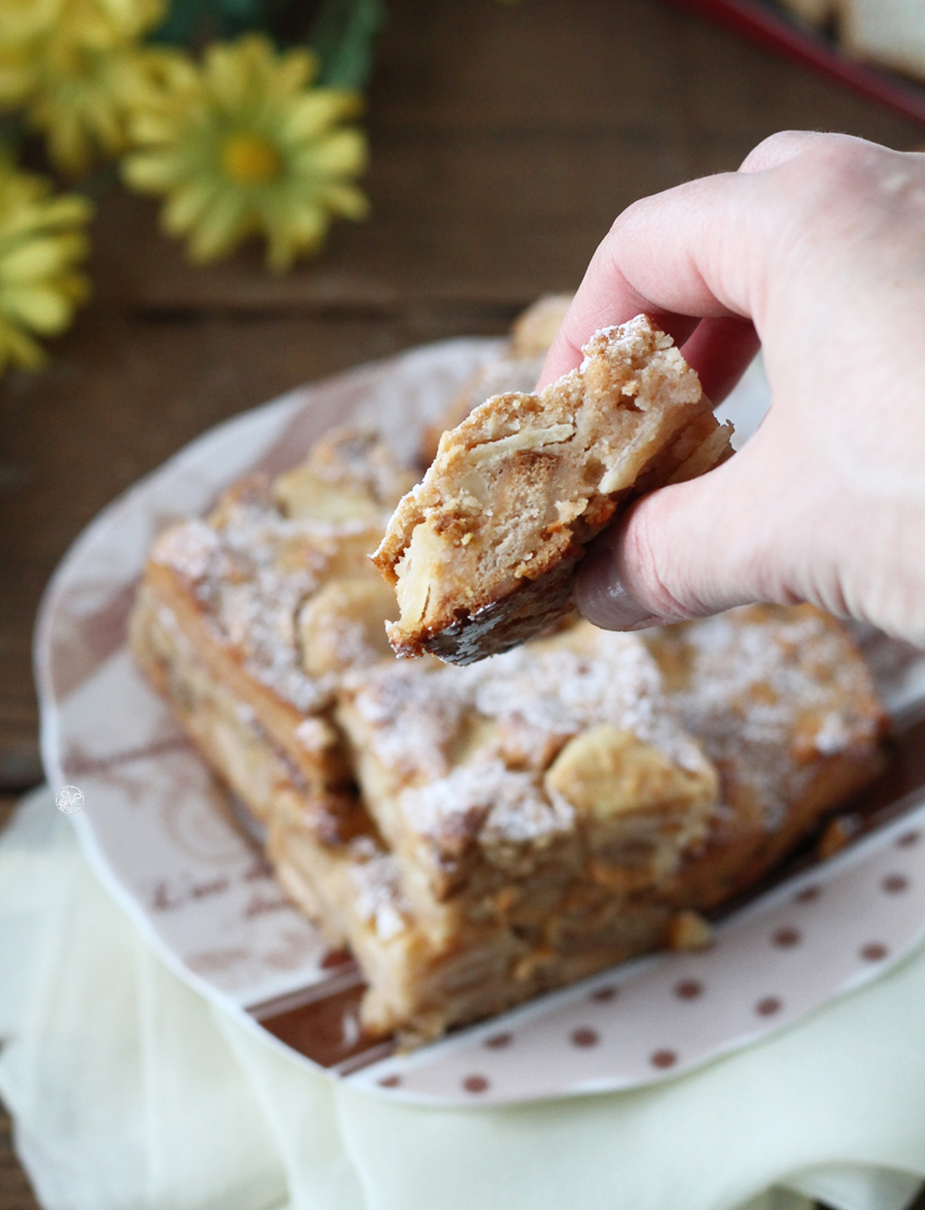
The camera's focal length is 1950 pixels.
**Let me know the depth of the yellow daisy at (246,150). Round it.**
The camera is 46 centimeters from the yellow daisy at (246,150).

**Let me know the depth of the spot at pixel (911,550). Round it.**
The camera is 22 centimeters from the spot at pixel (911,550).

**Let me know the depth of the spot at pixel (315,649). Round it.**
The camera is 36 centimeters from the spot at pixel (315,649).

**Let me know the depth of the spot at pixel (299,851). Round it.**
The camera is 37 centimeters from the spot at pixel (299,851).

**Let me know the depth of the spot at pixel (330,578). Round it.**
The camera is 37 centimeters from the spot at pixel (330,578).

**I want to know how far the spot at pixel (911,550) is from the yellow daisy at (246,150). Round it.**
Roughly 28 centimeters in a straight line.

